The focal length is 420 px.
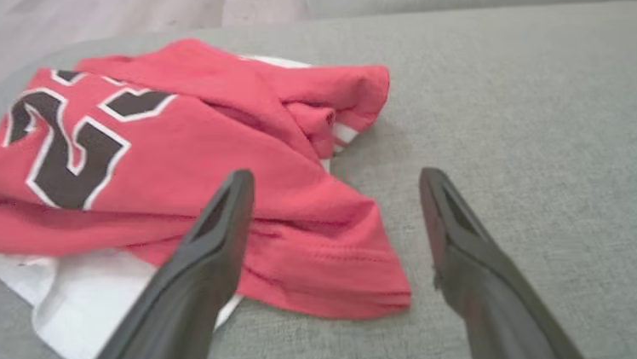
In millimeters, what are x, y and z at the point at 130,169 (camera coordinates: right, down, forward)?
(-78, -4, 177)

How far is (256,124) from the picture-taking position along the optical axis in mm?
190

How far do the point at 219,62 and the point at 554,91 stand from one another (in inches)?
8.34

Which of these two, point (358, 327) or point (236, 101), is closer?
point (358, 327)

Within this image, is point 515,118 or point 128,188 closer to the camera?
point 128,188

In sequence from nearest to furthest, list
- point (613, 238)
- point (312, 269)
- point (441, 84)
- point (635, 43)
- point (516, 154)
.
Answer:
point (312, 269), point (613, 238), point (516, 154), point (441, 84), point (635, 43)

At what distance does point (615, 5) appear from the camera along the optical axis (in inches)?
15.19

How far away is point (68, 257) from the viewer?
0.622 ft

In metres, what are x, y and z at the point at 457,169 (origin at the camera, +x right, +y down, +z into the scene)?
(0.074, -0.005, 0.217)

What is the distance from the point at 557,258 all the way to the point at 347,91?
0.12m

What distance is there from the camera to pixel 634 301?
0.16 meters

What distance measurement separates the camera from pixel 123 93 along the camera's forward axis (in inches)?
7.60

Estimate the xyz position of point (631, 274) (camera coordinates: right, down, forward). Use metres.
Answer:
(0.134, 0.041, 0.172)

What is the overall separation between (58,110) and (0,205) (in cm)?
5.0

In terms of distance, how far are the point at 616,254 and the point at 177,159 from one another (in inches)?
7.71

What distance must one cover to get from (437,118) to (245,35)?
7.84 inches

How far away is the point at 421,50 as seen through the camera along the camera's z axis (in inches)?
12.41

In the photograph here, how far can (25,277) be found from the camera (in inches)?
7.40

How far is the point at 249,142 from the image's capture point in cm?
18.0

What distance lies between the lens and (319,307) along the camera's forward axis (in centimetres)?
16.6

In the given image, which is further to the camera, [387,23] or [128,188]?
[387,23]

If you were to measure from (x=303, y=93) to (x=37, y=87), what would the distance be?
0.14 metres

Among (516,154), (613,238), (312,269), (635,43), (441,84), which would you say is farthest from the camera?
(635,43)
